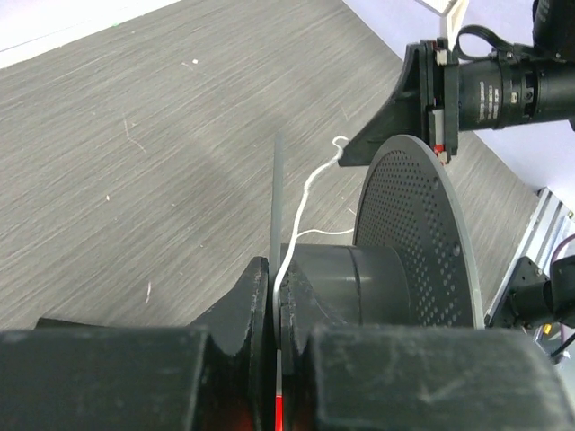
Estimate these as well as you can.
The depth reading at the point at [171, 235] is forty-seven centimetres.
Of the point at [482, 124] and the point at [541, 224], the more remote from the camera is the point at [541, 224].
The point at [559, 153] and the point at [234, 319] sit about eighty-eight centimetres from each other.
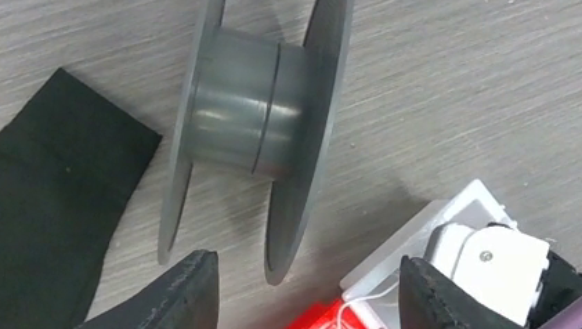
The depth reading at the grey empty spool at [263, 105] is thirty-two centimetres.
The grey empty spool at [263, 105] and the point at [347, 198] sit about seventeen centimetres from each other.
